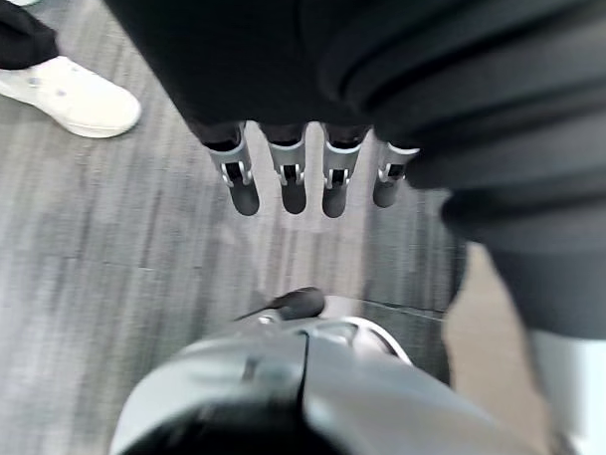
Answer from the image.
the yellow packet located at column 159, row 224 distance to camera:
not in this picture
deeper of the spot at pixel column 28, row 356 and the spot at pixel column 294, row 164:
the spot at pixel column 28, row 356
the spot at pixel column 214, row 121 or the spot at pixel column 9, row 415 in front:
the spot at pixel column 214, row 121
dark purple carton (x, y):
no dark purple carton in view
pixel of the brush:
not in the image
